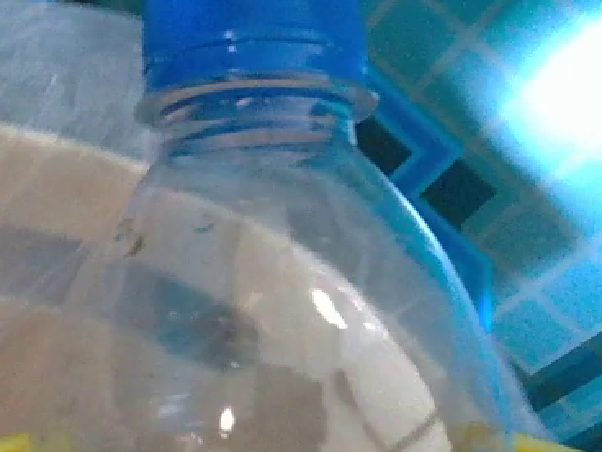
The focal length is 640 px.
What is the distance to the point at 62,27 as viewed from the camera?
4.87 inches

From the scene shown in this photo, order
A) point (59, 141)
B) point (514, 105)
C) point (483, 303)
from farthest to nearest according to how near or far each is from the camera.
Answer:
point (483, 303)
point (514, 105)
point (59, 141)

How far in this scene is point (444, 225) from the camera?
0.34m

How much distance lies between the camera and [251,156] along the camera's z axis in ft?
0.27

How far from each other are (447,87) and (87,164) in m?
0.21

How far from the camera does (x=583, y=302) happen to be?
0.33 metres

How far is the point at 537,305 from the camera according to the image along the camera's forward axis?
1.113 ft

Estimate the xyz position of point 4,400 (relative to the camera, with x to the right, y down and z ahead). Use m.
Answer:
(-0.090, 0.053, 0.186)

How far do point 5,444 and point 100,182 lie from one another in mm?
72

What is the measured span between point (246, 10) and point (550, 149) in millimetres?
256

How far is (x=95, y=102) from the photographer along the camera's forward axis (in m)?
0.13

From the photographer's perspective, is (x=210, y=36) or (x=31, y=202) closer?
(x=210, y=36)

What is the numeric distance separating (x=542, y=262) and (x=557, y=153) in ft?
0.19

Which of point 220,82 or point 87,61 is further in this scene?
point 87,61

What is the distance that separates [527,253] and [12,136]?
269 mm

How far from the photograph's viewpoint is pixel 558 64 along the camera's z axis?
0.949 feet

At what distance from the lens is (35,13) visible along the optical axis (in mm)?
119

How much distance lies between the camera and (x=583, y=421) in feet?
1.18

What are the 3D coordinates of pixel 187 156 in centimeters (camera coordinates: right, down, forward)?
(-1.5, -0.9, 8.4)

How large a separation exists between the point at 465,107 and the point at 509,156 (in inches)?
1.24

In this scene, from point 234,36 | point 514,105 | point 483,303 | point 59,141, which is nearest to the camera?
point 234,36

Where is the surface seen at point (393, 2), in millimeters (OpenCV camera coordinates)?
(42, -103, 298)

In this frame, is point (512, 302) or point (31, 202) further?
point (512, 302)
